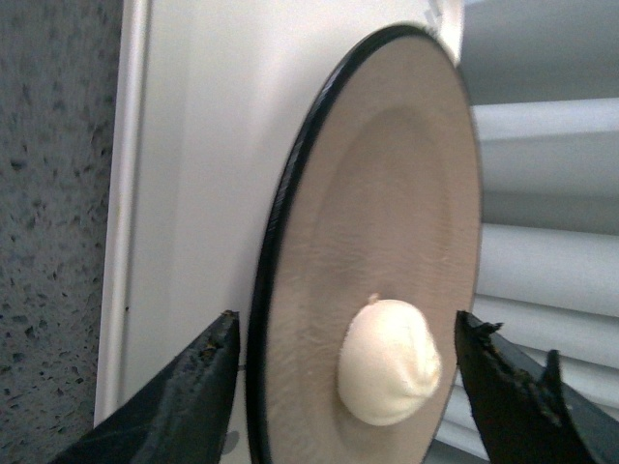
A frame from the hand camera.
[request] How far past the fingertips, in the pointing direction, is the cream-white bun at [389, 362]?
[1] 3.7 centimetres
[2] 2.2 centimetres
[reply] [1] 3.7 centimetres
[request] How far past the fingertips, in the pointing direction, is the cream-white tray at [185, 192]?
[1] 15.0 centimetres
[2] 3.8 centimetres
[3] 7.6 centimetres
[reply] [2] 3.8 centimetres
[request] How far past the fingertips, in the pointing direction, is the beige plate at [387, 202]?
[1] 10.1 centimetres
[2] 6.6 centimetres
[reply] [1] 10.1 centimetres
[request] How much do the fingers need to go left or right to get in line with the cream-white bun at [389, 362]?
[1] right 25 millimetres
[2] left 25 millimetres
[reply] [1] right 25 millimetres
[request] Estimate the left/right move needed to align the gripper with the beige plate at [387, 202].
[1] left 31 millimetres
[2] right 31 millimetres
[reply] [2] right 31 millimetres
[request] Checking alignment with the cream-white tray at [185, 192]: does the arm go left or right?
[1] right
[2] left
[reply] [2] left
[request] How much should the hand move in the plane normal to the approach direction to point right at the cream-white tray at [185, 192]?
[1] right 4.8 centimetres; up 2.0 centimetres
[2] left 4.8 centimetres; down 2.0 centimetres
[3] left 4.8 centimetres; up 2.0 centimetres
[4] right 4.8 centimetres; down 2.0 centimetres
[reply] [3] left 4.8 centimetres; up 2.0 centimetres
